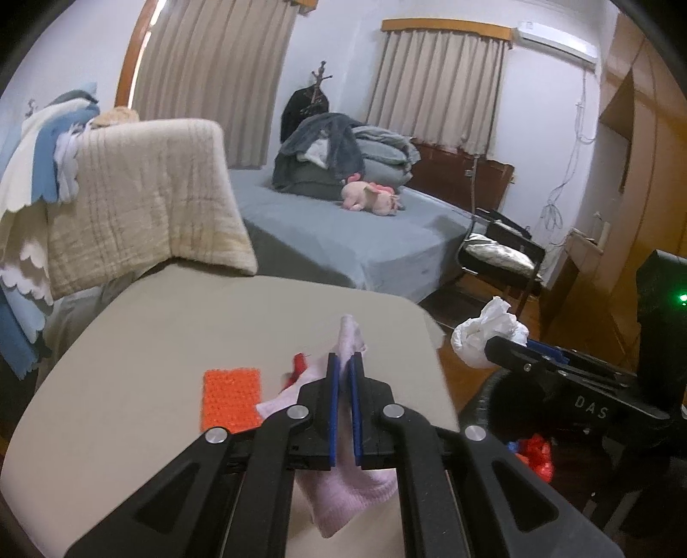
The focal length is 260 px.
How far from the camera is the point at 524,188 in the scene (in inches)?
73.05

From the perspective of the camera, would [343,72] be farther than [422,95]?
Yes

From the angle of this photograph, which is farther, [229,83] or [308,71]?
[308,71]

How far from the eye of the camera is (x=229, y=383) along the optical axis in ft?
0.89

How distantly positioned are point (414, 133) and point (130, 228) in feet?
8.92

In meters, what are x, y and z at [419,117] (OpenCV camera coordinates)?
(0.782, -1.786, 2.178)

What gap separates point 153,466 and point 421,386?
35.0 cm

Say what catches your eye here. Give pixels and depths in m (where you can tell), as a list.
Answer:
- orange foam net (231, 400)
- pale pink cloth (349, 493): 0.101 m
- beige table (150, 344): 0.294 m
- quilt-draped chair (142, 205): 0.337 m

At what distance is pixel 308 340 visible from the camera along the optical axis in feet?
1.25

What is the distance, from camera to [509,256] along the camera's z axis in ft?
3.65

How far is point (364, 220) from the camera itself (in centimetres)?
112.7

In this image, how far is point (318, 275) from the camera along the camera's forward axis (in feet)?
2.55

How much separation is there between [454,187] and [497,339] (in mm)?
2506

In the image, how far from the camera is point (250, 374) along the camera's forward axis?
0.960ft

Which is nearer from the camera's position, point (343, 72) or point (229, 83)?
point (229, 83)

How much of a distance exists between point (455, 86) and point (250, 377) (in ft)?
9.38

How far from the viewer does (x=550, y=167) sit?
162.0 centimetres

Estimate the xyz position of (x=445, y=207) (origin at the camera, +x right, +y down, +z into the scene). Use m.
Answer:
(0.836, -0.691, 1.962)
